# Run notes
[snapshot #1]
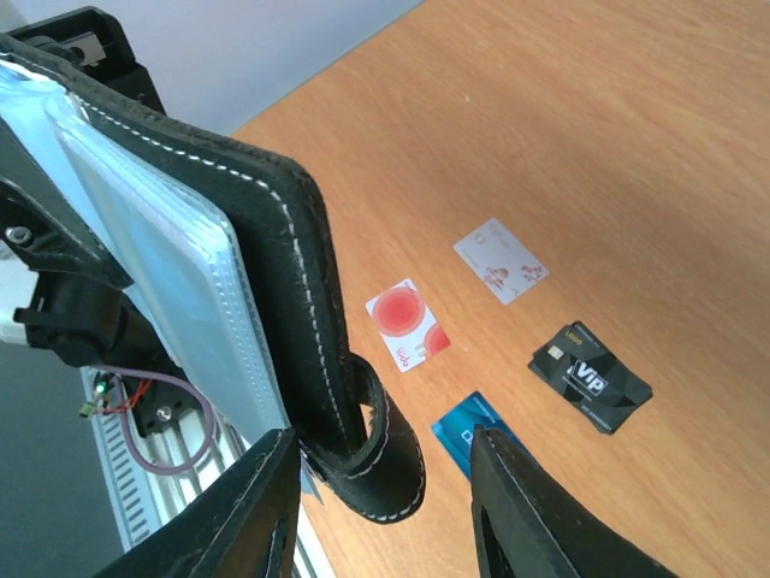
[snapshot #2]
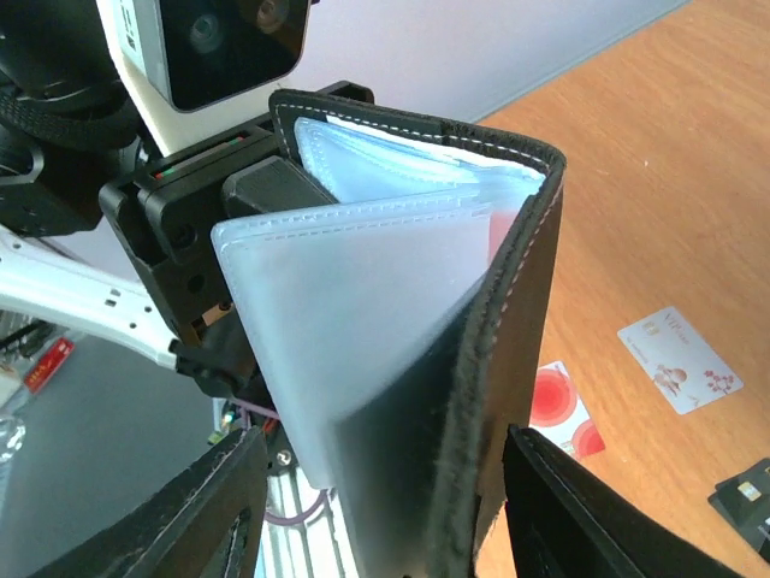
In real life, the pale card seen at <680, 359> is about eight centimetres long.
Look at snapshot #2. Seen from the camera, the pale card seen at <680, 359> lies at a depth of thirty-nine centimetres.
